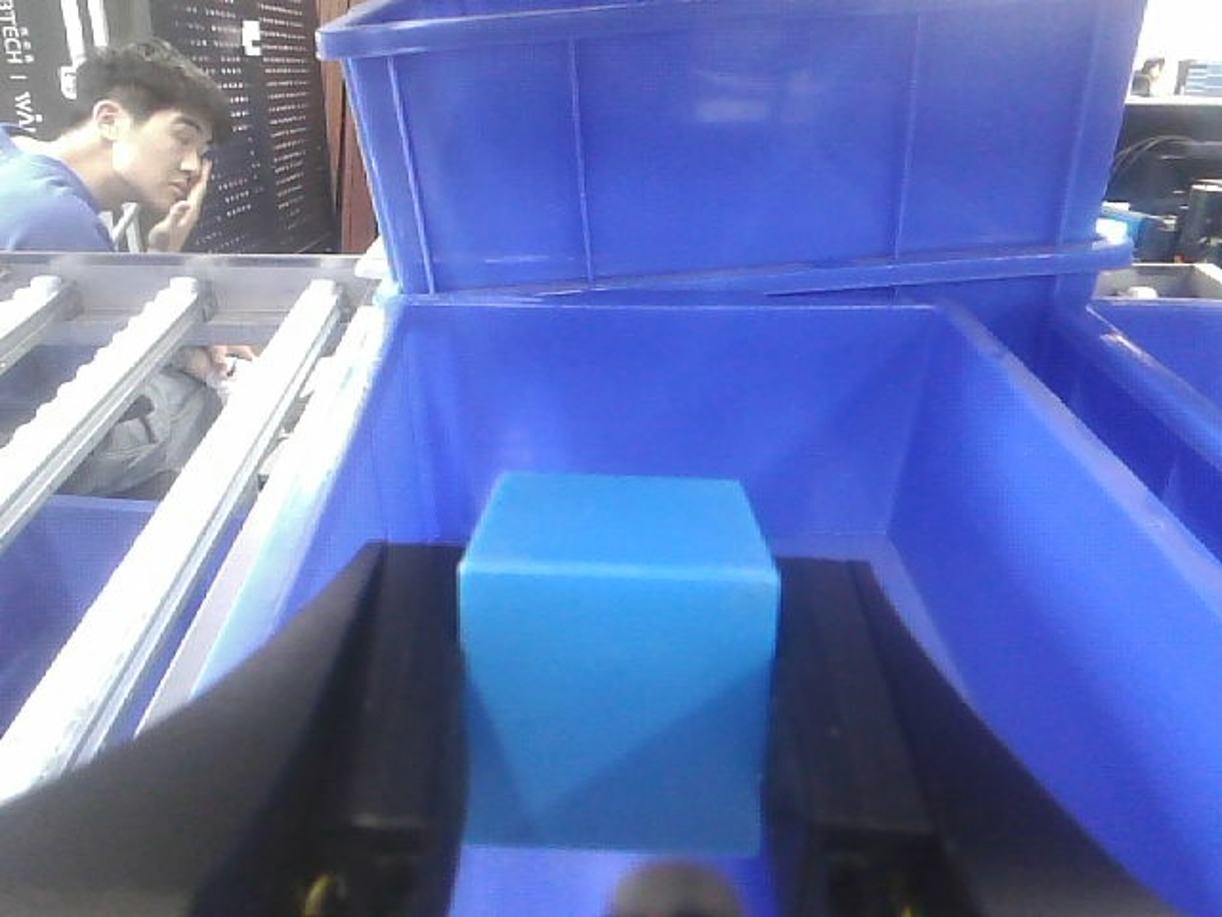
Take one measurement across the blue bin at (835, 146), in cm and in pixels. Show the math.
Real span ≈ 44.4 cm
Edges: (361, 146), (1112, 146)
Span in pixels = 1112 − 361 = 751 px
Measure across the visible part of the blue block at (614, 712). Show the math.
Real span ≈ 4.6 cm
Edges: (609, 847), (623, 478)
Span in pixels = √((623 − 609)² + (847 − 478)²) = 369 px
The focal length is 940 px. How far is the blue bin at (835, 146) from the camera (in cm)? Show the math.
Distance = focal length × real span ÷ span in pixels = 940 × 44.4 ÷ 751 = 55.6 cm
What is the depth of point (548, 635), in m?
0.104
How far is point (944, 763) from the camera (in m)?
0.079
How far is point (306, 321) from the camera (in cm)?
96.0
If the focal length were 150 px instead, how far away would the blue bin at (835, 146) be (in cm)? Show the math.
Distance = focal length × real span ÷ span in pixels = 150 × 44.4 ÷ 751 = 8.9 cm
